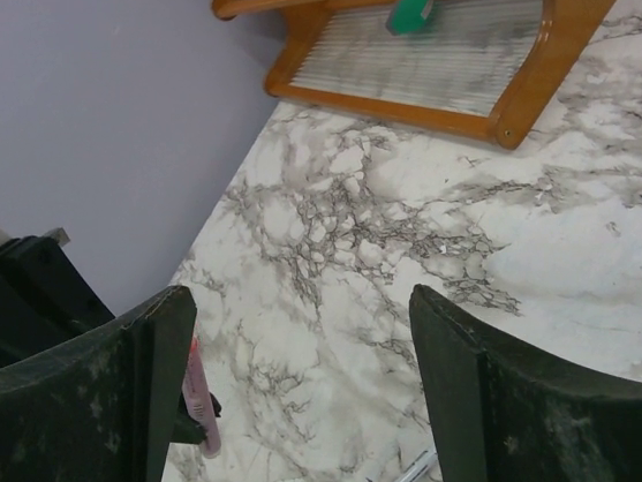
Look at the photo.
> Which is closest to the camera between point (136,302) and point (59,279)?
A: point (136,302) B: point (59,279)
B: point (59,279)
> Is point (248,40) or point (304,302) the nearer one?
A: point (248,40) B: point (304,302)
B: point (304,302)
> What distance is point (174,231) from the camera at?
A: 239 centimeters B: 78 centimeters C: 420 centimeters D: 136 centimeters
B: 78 centimeters
